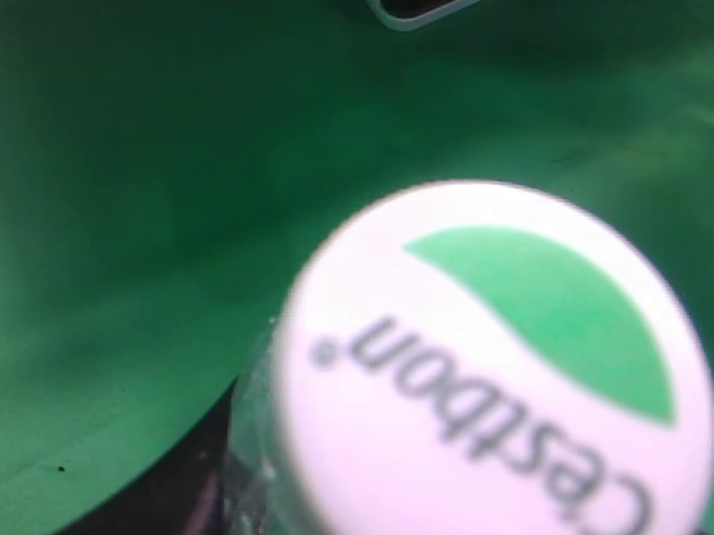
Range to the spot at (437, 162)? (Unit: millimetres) around 414 millimetres
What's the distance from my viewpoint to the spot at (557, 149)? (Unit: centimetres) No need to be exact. around 41 centimetres
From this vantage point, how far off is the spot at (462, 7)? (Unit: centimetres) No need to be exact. around 45 centimetres
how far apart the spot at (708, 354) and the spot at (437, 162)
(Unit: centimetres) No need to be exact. around 20 centimetres
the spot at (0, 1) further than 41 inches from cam no
